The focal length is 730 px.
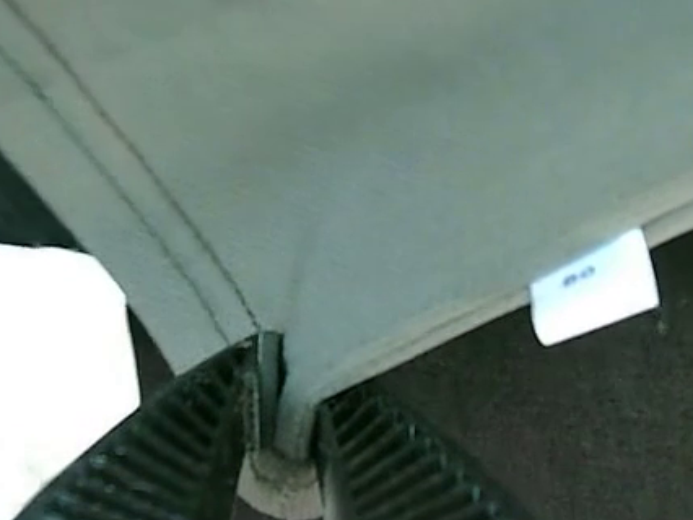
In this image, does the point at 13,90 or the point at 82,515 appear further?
the point at 13,90

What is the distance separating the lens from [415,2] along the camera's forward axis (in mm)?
153

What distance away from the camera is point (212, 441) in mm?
104

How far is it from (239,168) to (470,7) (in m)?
0.059

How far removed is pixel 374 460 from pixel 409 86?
0.082 metres

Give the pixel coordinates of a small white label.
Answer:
(591, 285)

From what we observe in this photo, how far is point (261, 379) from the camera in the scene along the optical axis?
128mm

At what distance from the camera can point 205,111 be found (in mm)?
156

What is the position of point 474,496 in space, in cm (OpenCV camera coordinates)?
(1.6, 3.0, 9.3)

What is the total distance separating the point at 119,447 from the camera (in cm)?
9.9

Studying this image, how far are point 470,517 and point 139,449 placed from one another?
0.146ft

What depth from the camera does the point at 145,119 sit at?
0.156m

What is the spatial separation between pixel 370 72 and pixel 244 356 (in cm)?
6.6

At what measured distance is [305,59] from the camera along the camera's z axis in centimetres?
15.5

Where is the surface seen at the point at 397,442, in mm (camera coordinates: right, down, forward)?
(7, 26, 105)

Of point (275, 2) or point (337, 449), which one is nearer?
point (337, 449)

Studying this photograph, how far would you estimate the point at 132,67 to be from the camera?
156mm
